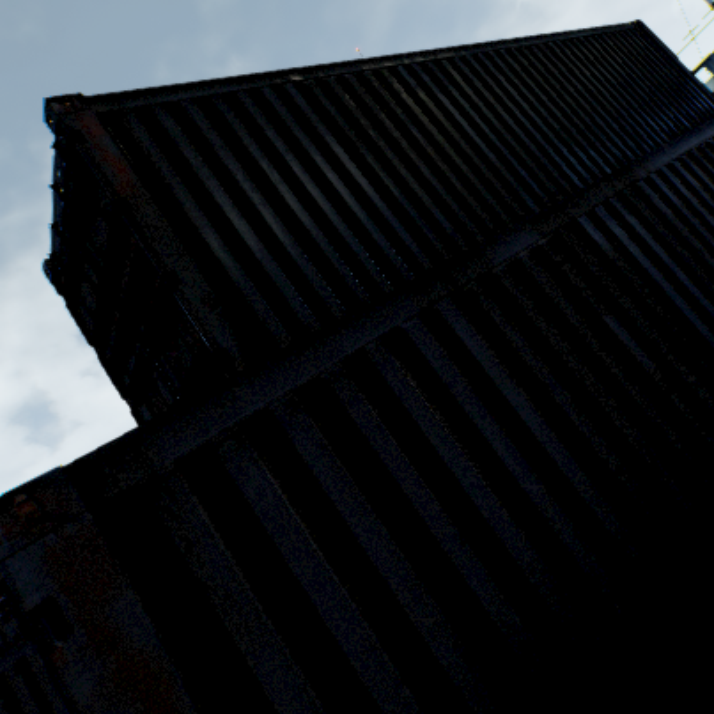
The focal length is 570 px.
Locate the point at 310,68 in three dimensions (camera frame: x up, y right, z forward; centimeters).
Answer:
(317, -51, 592)

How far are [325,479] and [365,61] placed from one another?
563 centimetres

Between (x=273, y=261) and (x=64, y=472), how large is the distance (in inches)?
113

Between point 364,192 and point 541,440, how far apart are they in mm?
3266

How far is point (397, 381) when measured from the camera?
9.47 ft

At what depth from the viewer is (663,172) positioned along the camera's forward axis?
525 centimetres

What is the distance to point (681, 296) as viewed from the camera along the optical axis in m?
4.42

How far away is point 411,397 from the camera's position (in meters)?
2.88

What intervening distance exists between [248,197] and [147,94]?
50.8 inches

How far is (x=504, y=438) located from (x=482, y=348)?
0.52 meters

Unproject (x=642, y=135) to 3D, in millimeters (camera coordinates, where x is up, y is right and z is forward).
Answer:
(3621, 4671, 8809)

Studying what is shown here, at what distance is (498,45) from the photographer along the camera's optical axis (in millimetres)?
8059

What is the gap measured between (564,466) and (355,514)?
128cm

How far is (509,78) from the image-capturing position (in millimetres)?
7777

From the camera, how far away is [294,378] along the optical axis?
2.63 m

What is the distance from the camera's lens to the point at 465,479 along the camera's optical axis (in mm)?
2814

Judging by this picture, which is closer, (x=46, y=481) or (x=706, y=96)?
(x=46, y=481)

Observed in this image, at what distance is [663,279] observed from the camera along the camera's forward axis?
439cm

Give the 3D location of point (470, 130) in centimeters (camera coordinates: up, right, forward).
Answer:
(282, 141, 674)
